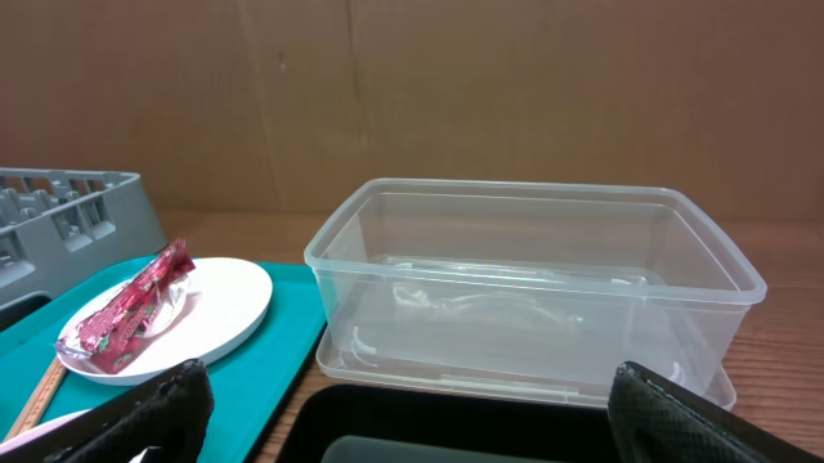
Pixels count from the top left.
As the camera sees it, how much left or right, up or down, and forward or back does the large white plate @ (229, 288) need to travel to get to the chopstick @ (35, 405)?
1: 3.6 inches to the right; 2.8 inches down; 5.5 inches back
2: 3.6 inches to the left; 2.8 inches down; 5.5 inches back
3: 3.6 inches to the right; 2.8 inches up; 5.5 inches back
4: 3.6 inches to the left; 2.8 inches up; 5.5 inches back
2
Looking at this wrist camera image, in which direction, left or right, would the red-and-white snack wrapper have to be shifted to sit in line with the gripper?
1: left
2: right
2
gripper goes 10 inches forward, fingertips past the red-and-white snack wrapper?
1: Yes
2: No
1
